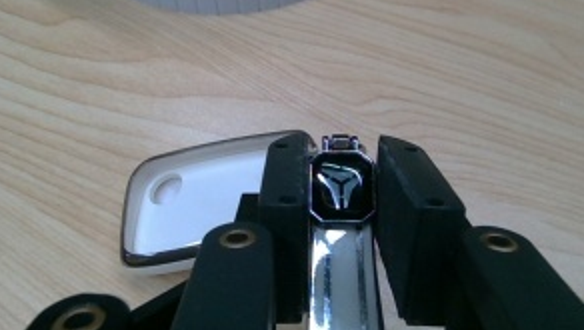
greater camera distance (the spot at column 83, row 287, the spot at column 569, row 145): spot at column 569, row 145
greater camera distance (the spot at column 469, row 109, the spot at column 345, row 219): spot at column 469, row 109
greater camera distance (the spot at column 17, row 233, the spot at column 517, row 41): spot at column 517, row 41
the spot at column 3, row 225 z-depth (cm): 16.0
